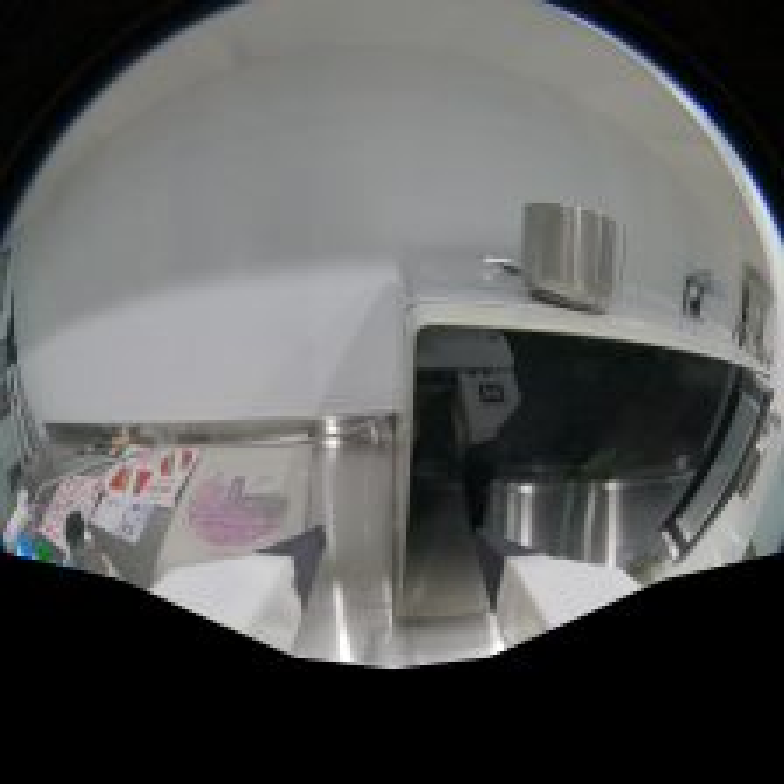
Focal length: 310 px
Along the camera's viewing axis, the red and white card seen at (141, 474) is 407 mm out.
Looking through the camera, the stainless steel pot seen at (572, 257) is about 115 mm away.
